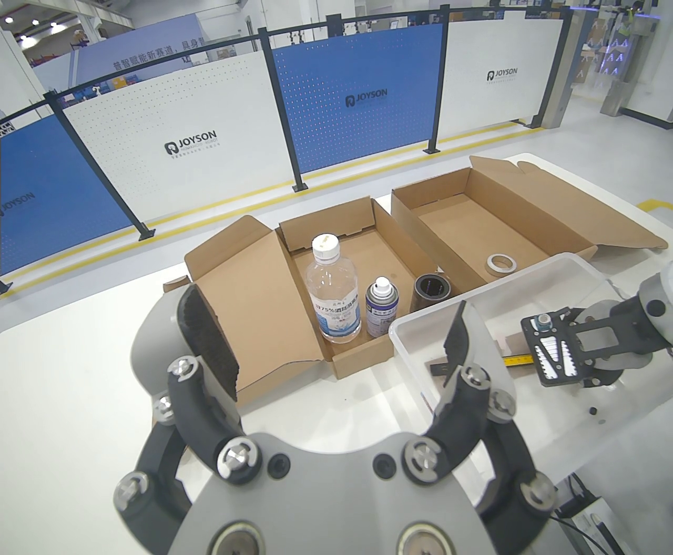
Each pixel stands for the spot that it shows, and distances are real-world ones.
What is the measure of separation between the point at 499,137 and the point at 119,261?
382.7cm

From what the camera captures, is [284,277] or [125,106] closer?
[284,277]

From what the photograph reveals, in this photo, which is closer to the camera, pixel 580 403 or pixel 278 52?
pixel 580 403

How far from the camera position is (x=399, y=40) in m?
1.850

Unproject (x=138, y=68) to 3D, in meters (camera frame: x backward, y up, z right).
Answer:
(-1.602, 1.539, -1.347)

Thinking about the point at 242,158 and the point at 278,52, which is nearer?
the point at 278,52

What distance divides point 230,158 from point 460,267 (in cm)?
226.6

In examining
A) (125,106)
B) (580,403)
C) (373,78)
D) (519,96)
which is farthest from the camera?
(519,96)

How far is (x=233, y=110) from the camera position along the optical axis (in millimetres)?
1869

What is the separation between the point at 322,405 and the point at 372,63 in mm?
2535

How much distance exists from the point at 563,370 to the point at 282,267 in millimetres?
384

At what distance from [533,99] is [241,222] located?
11.909ft

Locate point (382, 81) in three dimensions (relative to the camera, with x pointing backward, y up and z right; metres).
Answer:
(-2.031, 1.739, 0.424)

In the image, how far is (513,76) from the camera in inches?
89.31

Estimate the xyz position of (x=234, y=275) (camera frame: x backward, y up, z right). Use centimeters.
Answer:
(-47.7, 2.5, -18.5)

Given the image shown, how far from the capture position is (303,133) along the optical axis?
7.033ft

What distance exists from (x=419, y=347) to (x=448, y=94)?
9.346ft

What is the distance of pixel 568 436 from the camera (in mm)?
279

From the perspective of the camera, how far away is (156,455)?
2.74 inches

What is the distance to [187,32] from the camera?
1.810 meters

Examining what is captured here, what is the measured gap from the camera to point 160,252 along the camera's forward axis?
6.633ft

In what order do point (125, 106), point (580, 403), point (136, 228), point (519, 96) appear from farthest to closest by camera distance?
point (519, 96)
point (136, 228)
point (125, 106)
point (580, 403)

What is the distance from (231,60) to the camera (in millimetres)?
1663
